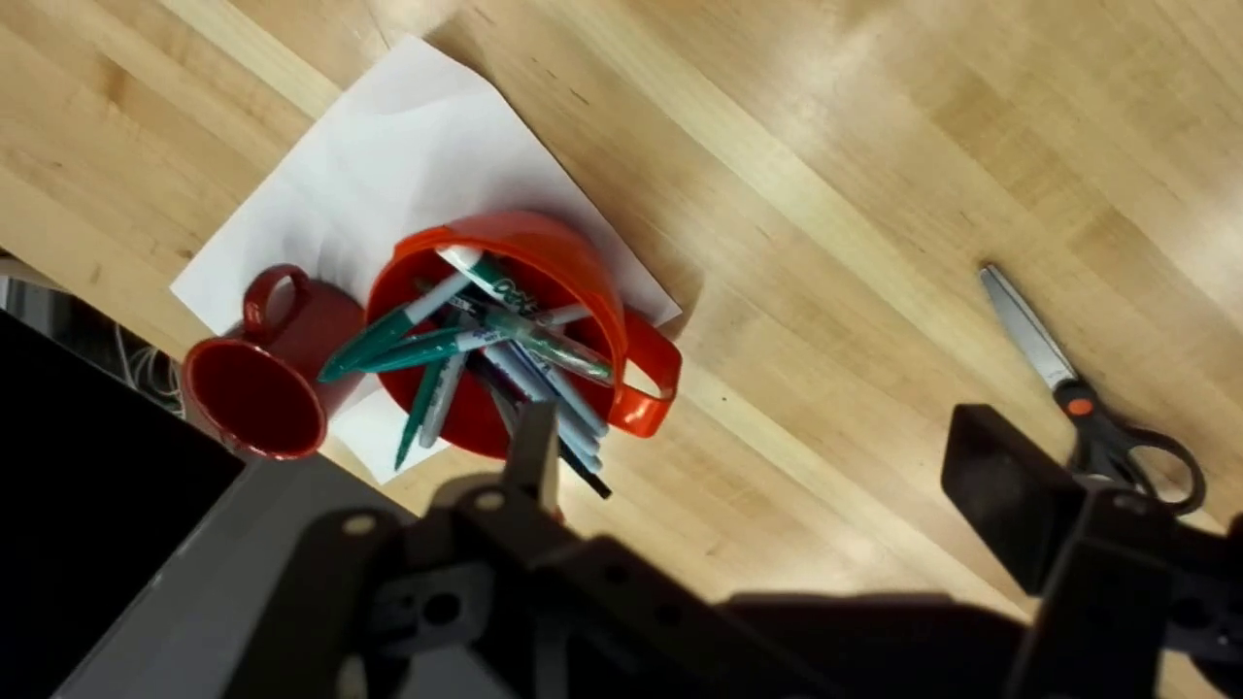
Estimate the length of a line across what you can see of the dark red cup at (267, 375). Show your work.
Real size ≈ 12.1 cm
Edge pixels: (226, 444), (325, 282)
Size in the image = √((325 − 226)² + (444 − 282)²) = 190 px
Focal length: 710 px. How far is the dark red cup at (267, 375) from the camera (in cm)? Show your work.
Depth = focal length × real size / size in the image = 710 × 12.1 / 190 = 45.2 cm
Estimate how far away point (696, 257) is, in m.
0.395
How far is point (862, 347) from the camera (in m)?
0.407
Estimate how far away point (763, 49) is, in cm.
32.7
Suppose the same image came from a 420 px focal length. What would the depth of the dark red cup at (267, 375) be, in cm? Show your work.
Depth = focal length × real size / size in the image = 420 × 12.1 / 190 = 26.7 cm
